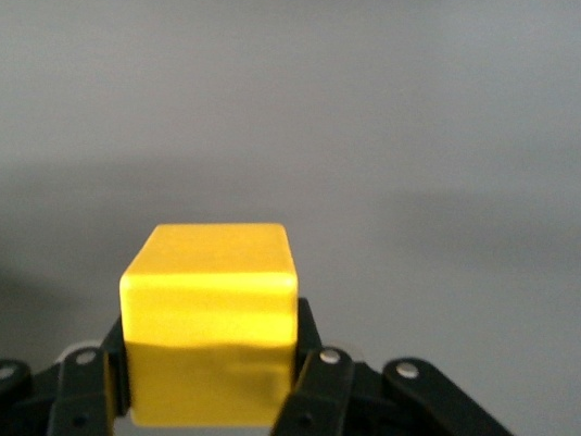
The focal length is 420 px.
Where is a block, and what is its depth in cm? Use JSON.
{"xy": [209, 289], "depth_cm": 11.8}
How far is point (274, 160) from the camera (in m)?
0.39
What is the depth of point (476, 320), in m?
0.40
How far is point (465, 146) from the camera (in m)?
0.36
